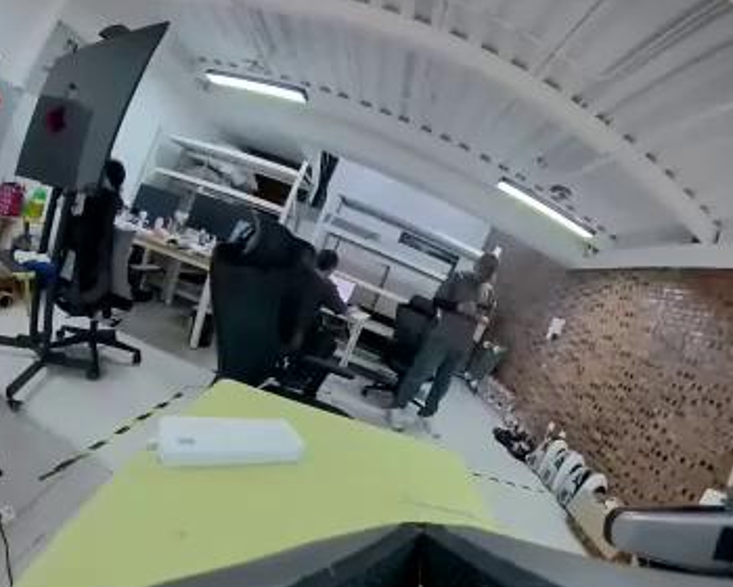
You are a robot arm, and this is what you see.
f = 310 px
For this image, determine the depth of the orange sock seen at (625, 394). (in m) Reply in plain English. This photo doesn't show any orange sock.
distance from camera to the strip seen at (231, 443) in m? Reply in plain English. The camera is 0.41 m from the strip seen at (231, 443).
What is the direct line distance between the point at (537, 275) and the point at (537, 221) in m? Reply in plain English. 1.54 m or so.
